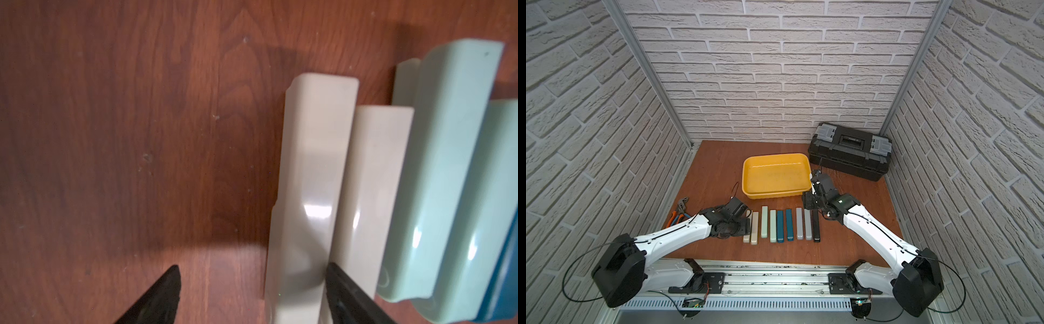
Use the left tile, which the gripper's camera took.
In the tool frame, the outermost beige bar at pixel 313,168 is offset from the fingertips by 1 in to the right, 2 in up and 0 in forward.
